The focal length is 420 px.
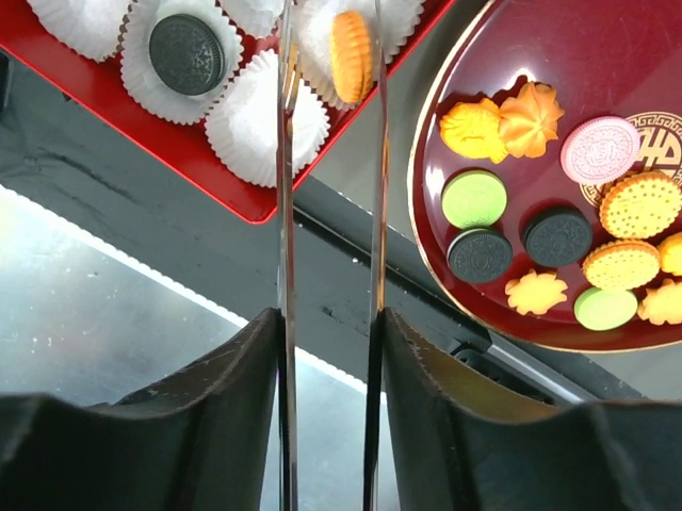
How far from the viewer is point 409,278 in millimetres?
364

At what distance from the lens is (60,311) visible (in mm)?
408

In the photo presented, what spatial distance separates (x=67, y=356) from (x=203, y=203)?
0.860 ft

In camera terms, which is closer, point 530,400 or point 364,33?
point 530,400

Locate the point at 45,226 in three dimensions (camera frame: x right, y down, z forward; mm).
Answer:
(-253, -28, 353)

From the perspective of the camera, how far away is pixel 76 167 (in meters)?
0.320

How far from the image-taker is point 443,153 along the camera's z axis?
28.3 cm

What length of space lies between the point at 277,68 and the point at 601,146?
0.210 metres

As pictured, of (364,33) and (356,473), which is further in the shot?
(356,473)

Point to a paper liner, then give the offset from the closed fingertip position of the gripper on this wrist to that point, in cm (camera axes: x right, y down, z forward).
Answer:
[314, 79], offset (-1.2, -12.8, 10.1)

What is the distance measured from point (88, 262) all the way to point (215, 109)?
204 mm

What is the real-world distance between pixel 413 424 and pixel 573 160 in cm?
24.6

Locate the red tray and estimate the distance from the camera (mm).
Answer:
(241, 202), 269 mm

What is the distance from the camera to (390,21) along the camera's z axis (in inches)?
9.36

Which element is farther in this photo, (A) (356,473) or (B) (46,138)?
(A) (356,473)

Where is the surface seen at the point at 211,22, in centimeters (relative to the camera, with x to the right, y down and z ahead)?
(-7.6, -13.9, 24.4)

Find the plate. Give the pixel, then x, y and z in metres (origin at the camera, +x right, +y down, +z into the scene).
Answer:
[554, 43], at (0.125, -0.126, 0.242)

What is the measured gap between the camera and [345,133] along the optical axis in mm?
289

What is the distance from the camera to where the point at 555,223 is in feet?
0.952

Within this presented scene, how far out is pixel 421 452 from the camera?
0.085m

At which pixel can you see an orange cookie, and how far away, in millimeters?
(353, 55), 232 millimeters

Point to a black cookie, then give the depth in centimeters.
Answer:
(185,52), 25.4 centimeters
